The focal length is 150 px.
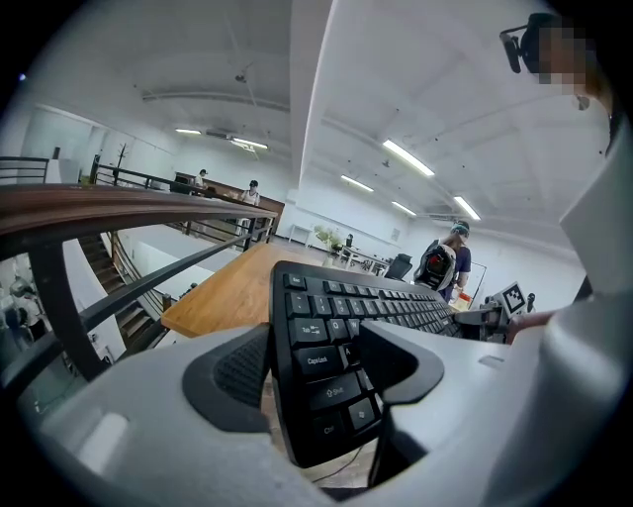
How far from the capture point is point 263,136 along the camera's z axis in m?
3.963

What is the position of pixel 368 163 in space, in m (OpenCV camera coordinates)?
(1.645, -2.732, 4.109)

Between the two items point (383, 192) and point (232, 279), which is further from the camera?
point (383, 192)

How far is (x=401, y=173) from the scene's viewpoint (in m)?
3.903

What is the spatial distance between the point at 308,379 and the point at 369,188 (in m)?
5.935

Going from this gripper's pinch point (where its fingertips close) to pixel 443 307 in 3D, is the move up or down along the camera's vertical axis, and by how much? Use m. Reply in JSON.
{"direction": "down", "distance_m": 0.051}

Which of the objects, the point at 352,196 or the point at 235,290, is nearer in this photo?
the point at 235,290

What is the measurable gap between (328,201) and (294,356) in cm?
616.3

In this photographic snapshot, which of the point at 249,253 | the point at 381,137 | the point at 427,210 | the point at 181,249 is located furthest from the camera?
the point at 427,210

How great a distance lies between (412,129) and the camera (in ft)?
7.103

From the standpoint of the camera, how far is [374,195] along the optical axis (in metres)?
5.880

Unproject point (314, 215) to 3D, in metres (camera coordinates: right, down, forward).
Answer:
(-0.063, -1.465, 5.921)

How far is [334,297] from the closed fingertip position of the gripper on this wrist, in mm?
22

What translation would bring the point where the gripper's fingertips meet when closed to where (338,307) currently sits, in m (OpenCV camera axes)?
(0.011, -0.007, 0.009)

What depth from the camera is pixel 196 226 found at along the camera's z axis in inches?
108.54

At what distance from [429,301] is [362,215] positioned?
20.623 feet

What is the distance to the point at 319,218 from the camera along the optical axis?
19.543 feet

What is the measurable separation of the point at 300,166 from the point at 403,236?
213.88 inches

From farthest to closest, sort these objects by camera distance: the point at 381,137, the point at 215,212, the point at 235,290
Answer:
the point at 381,137 > the point at 215,212 > the point at 235,290

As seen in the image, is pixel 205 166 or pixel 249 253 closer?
pixel 249 253

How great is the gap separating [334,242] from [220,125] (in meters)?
5.851

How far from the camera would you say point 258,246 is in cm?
101.6

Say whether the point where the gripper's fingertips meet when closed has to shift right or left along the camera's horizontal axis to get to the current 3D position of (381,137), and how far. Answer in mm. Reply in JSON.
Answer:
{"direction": "right", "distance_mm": 1519}

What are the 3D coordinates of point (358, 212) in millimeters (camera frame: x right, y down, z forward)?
(1795, -1638, 5985)

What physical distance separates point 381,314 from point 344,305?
0.140ft

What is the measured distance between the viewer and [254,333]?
3.50 inches

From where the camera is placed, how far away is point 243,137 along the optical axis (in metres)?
3.921
